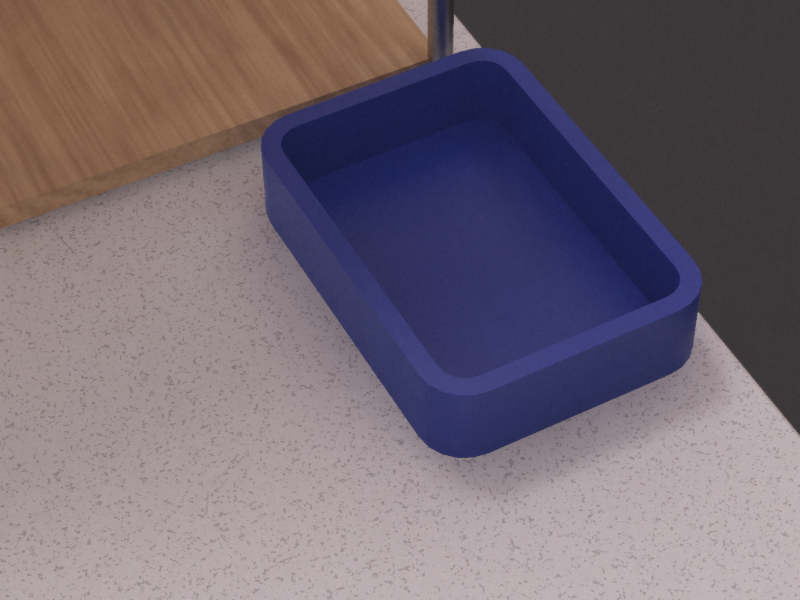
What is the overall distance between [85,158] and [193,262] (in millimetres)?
58

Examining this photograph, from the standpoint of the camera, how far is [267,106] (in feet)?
2.546

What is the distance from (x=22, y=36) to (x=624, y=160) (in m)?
0.963

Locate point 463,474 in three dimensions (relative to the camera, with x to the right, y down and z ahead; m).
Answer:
(0.020, 0.056, 0.677)

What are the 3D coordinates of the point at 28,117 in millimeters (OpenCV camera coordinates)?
(-135, -66, 773)

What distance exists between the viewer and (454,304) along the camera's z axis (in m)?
0.722

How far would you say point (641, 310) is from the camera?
2.235 feet

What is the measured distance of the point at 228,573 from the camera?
65.2cm

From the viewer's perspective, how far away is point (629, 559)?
0.654m

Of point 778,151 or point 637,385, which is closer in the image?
point 637,385

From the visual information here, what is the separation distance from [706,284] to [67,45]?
898 millimetres

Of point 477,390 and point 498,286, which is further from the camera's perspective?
point 498,286

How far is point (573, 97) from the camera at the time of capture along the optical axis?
1762 mm

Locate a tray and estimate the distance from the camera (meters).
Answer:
[479,250], 0.739 meters

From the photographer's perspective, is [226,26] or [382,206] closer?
[382,206]

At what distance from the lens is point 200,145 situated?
30.21 inches

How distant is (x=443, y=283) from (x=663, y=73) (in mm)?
1087

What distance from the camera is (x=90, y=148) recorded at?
0.762m
